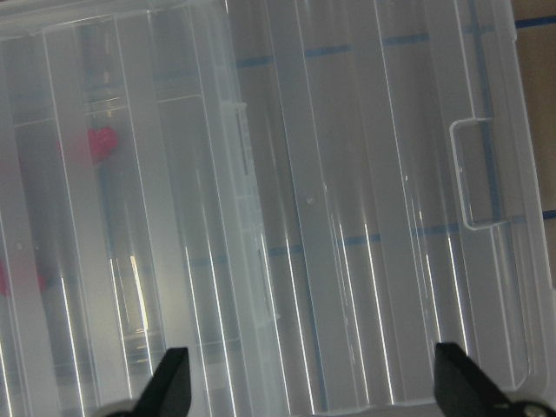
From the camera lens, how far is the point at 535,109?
0.498m

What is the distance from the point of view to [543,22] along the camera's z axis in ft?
1.625

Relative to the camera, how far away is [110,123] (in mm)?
399

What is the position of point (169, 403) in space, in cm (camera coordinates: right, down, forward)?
(-3.3, 5.8, 12.0)

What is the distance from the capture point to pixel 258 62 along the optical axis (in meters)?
0.503

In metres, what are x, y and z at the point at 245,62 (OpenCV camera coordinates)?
(-0.043, -0.181, 0.503)

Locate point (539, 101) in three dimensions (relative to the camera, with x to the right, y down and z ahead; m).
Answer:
(0.321, -0.133, 0.497)

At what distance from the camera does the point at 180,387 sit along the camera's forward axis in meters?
0.133

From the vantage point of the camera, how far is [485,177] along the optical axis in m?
0.500

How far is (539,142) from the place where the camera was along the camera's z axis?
19.63 inches

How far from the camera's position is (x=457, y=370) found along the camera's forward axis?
0.126 meters

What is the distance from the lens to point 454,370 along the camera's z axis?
0.128 meters
